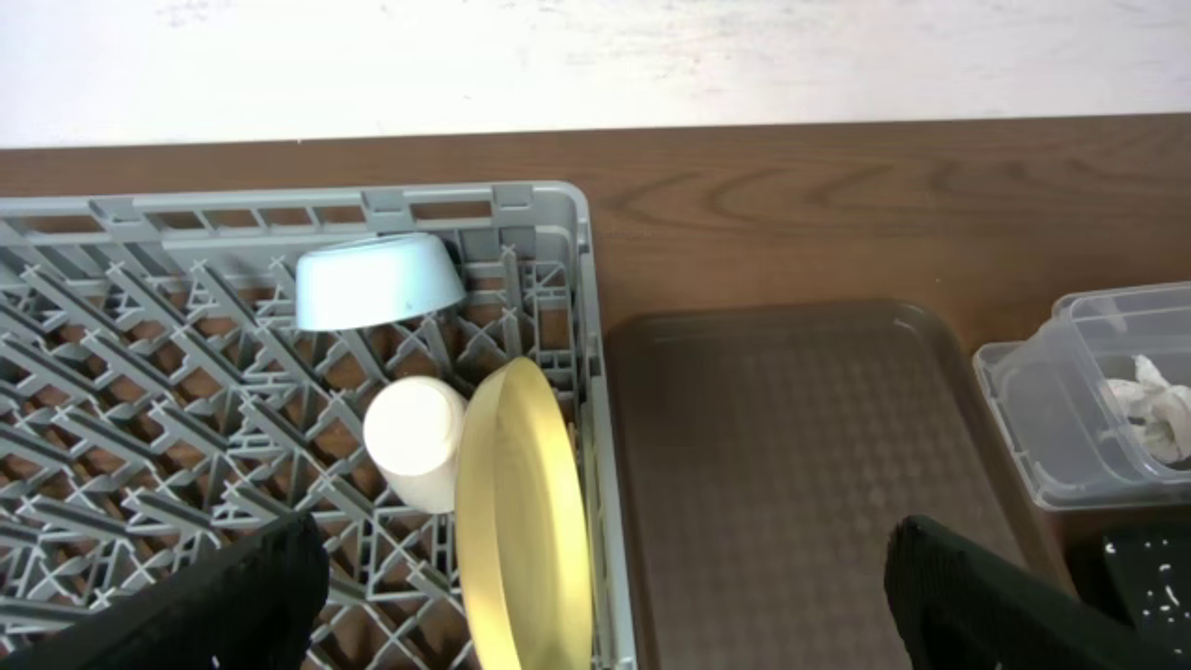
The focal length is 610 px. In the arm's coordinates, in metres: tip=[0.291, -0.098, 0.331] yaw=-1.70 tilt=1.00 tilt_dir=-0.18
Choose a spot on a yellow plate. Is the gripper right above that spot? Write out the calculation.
Yellow plate: at (518, 501)
Where the gripper would land: (562, 650)
Gap right in the picture ≈ -0.026 m
Gap up in the picture ≈ 0.067 m
Picture right, in the arm's axes = (cos(yaw), sin(yaw)) = (cos(-1.70), sin(-1.70)) = (-0.129, -0.992)
Picture up, in the arm's axes = (-sin(yaw), cos(yaw)) = (0.992, -0.129)
Move = gap right × picture right + gap up × picture up = -0.026 × (-0.129, -0.992) + 0.067 × (0.992, -0.129) = (0.070, 0.017) m
New position = tip + move = (0.291, -0.098) + (0.070, 0.017) = (0.361, -0.081) m
Length of the move = √(0.070² + 0.017²) = 0.072 m
Lined up (within 0.02 m)? 0.072 ≥ 0.02, so no
